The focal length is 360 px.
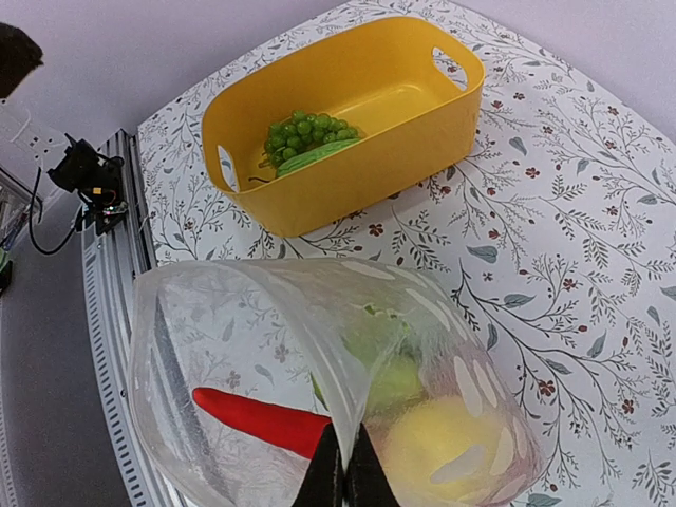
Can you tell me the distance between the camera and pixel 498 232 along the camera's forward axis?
0.356 m

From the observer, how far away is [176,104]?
0.673 m

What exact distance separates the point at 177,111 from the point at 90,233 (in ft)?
0.994

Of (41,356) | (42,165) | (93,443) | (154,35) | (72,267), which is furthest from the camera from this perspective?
(154,35)

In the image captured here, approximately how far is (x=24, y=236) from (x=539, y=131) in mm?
1071

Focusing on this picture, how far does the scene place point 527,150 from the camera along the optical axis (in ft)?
1.284

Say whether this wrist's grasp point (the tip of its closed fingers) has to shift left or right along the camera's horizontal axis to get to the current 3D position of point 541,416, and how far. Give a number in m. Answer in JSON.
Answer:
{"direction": "right", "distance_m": 0.179}

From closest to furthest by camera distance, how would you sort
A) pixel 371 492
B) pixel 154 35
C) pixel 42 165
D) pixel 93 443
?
pixel 371 492
pixel 93 443
pixel 42 165
pixel 154 35

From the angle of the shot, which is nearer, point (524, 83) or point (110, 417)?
point (110, 417)

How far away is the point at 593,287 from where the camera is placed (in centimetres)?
29.9

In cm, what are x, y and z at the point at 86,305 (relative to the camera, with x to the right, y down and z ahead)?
(-40.8, 8.8, 47.6)

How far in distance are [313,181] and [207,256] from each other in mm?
205

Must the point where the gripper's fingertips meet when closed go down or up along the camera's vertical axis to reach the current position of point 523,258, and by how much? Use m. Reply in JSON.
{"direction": "up", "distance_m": 0.045}

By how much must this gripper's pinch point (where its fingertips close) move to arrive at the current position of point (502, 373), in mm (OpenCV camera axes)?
(147, 59, 199)

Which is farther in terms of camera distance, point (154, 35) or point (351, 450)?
point (154, 35)

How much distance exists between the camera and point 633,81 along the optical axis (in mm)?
357

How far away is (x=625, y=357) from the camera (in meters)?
0.259

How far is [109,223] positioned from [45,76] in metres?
0.387

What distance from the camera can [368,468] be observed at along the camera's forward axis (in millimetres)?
68

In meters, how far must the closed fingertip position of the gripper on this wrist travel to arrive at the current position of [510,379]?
0.256

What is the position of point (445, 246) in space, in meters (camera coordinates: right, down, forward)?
(0.111, -0.005, 0.367)

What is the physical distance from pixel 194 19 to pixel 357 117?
475mm

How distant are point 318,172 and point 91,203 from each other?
52.0 cm

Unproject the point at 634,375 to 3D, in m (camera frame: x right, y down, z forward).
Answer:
(0.281, 0.118, 0.248)

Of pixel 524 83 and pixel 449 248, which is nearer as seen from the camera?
pixel 449 248

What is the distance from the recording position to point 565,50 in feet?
1.445

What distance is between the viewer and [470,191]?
38.7 cm
